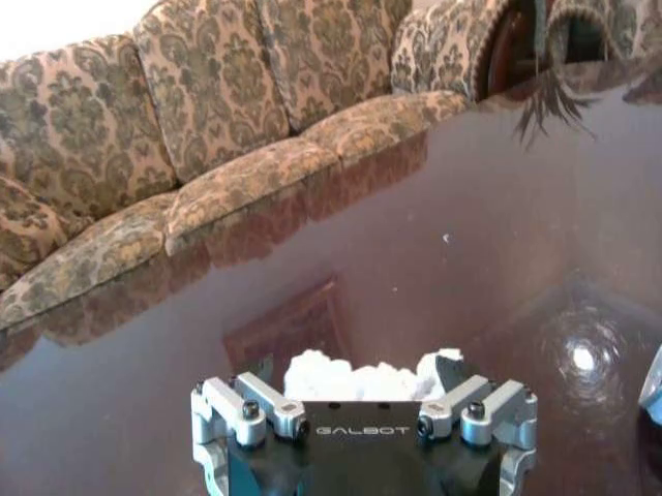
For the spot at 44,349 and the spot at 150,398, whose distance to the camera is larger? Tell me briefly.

the spot at 44,349

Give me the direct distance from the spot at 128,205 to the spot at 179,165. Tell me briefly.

It comes to 0.8 ft.

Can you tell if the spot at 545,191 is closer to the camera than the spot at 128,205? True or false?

True.

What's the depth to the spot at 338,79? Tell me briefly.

About 5.0 ft.

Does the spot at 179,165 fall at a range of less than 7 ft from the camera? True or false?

True.

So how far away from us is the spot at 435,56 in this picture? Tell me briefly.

Its depth is about 4.3 ft.

